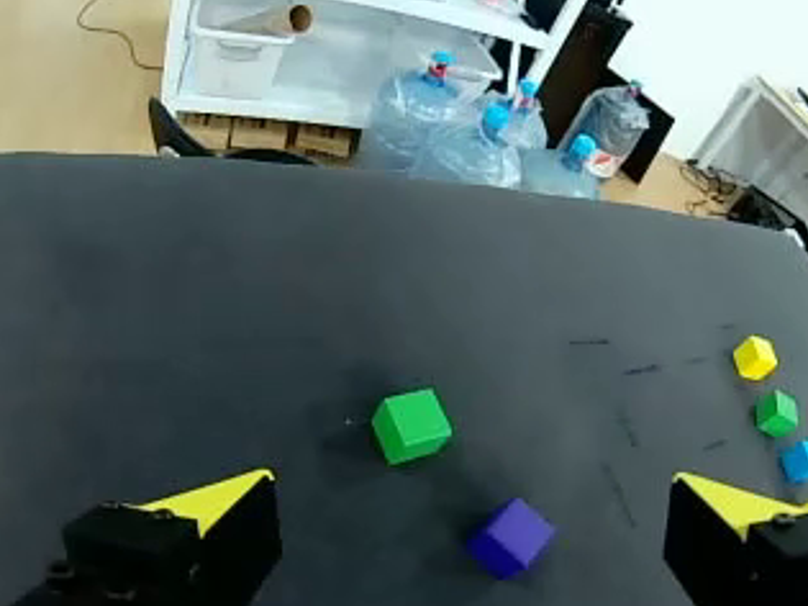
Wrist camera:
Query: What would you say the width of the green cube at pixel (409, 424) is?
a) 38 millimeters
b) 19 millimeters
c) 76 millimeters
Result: a
